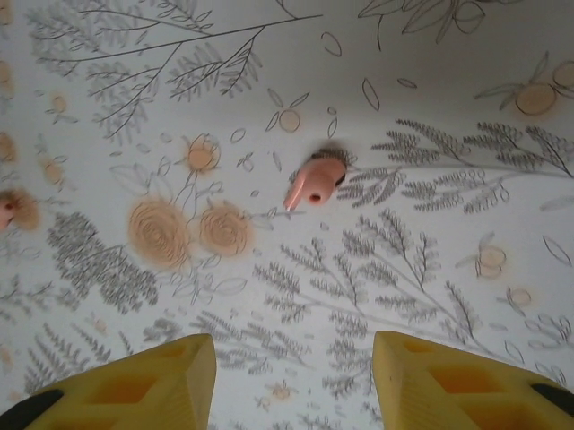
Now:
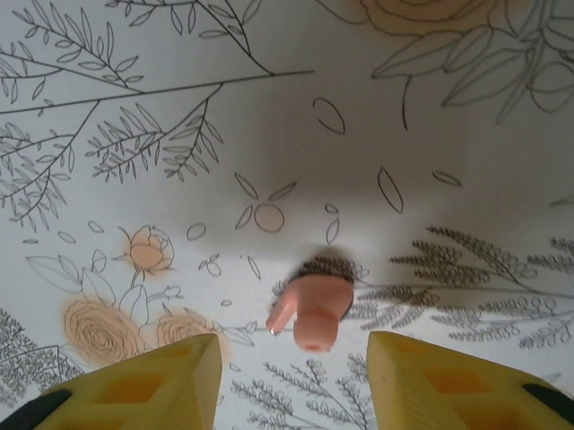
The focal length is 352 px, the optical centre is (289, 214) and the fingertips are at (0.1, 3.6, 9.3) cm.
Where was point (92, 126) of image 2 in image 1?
[174, 61]
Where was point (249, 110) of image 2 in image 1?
[280, 43]
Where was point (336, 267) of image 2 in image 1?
[334, 156]
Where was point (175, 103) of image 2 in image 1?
[232, 41]
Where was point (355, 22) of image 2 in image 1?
out of view
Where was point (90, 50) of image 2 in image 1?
[180, 8]
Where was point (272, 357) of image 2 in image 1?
[286, 239]
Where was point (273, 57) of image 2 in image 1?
[298, 7]
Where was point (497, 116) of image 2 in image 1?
[436, 38]
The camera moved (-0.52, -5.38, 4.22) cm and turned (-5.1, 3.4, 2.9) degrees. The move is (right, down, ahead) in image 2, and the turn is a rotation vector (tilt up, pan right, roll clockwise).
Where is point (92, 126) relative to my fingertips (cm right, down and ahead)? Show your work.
In image 1: (174, 61)
Lens distortion: small
With the camera's turn undone = (174, 61) rotated by (5.1, -3.4, -2.9) degrees = (136, 25)
Parallax in y = 25 − 126 = -101 px
Pixels from centre = 25 − 214 = -189 px
Depth = (focal length × move down − pixels from centre × move ahead) / parallax = (352 × (-5.38) − (-189) × 4.22) / (-101) = (-1893.76 − (-797.58)) / (-101) = -1096.18 / (-101) = 10.9 cm
Right of the camera = (x − centre x) × depth / focal length = (92 − 289) × 10.9 / 352 = -6.1 cm
Down from the camera = (y − centre y) × depth / focal length = (126 − 214) × 10.9 / 352 = -2.7 cm
From the fingertips = (right, down, depth) − fingertips = (-6.1, -2.7, 10.9) − (0.1, 3.6, 9.3) = (-6.2, -6.3, 1.6) cm
Between the fingers? no
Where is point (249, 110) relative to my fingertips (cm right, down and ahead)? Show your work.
In image 1: (280, 43)
Lens distortion: small
With the camera's turn undone = (280, 43) rotated by (5.1, -3.4, -2.9) degrees = (248, 3)
Parallax in y = 3 − 110 = -107 px
Pixels from centre = 3 − 214 = -211 px
Depth = (focal length × move down − pixels from centre × move ahead) / parallax = (352 × (-5.38) − (-211) × 4.22) / (-107) = (-1893.76 − (-890.42)) / (-107) = -1003.34 / (-107) = 9.4 cm
Right of the camera = (x − centre x) × depth / focal length = (249 − 289) × 9.4 / 352 = -1.1 cm
Down from the camera = (y − centre y) × depth / focal length = (110 − 214) × 9.4 / 352 = -2.8 cm
From the fingertips = (right, down, depth) − fingertips = (-1.1, -2.8, 9.4) − (0.1, 3.6, 9.3) = (-1.2, -6.4, 0.1) cm
Between the fingers? no
